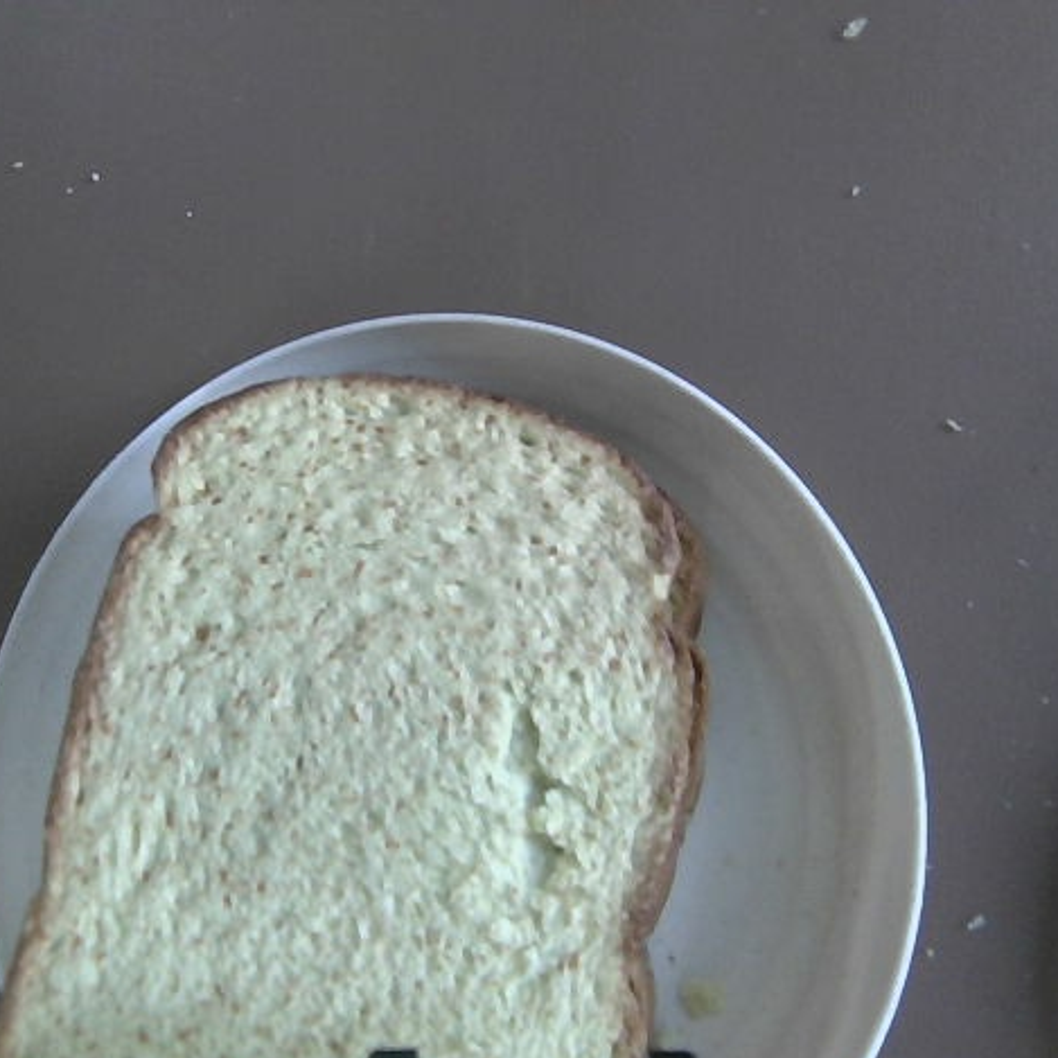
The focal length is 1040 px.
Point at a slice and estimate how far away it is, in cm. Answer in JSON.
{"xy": [375, 790], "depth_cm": 20.3}
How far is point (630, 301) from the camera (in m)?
0.25
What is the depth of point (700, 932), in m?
0.21
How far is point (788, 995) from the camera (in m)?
0.20
